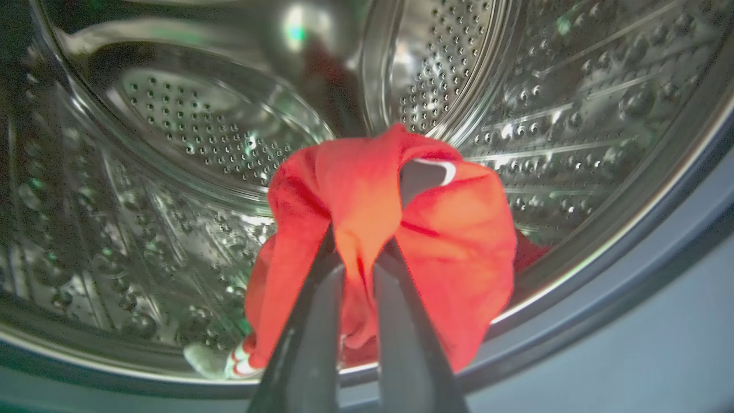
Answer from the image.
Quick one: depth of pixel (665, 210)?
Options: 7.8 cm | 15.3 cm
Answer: 15.3 cm
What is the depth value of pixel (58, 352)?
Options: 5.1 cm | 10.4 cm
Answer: 10.4 cm
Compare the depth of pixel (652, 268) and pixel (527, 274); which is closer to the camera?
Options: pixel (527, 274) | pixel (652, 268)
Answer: pixel (652, 268)
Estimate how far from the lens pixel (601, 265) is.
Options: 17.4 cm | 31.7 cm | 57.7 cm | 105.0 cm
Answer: 17.4 cm
